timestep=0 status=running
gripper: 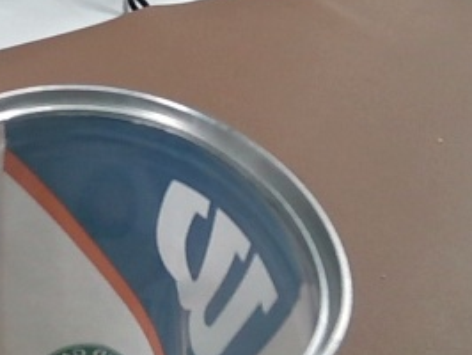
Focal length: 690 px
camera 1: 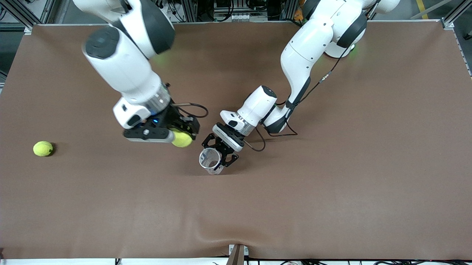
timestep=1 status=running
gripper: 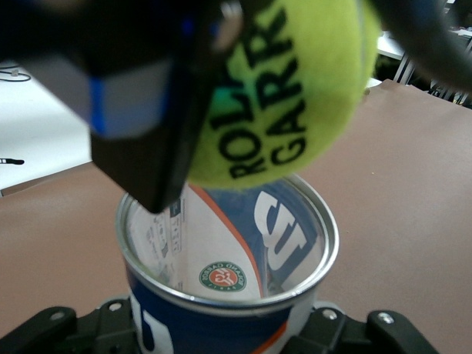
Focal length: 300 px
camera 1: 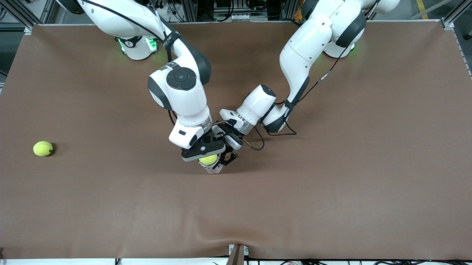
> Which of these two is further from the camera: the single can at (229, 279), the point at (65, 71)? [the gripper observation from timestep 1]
It would be the single can at (229, 279).
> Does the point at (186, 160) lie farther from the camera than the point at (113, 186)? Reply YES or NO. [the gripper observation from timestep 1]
NO
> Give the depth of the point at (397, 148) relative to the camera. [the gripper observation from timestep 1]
About 61.3 centimeters.
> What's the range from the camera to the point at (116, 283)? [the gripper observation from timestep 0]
The depth is 16.3 centimeters.
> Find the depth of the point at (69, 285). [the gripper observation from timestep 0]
It's about 16.2 centimeters away.
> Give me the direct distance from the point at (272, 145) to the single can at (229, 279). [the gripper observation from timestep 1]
It's about 9.4 centimeters.
